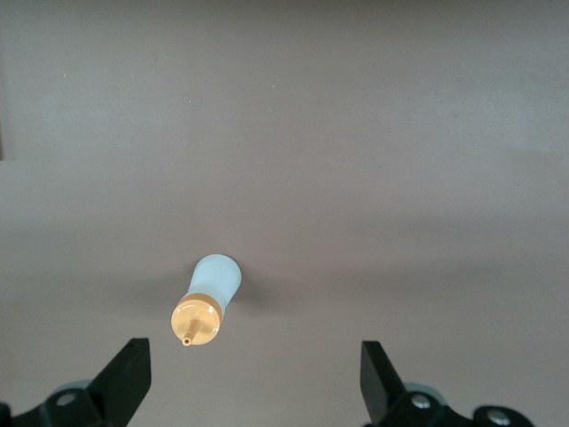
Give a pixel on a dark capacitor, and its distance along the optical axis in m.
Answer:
There isn't a dark capacitor in this view.
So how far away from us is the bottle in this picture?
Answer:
Close to 0.387 metres.
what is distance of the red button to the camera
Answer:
I don't see the red button anywhere in the frame.
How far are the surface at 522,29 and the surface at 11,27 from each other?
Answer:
Straight line: 0.691 metres.
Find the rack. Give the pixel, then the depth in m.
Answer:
This image doesn't seem to have a rack in it.
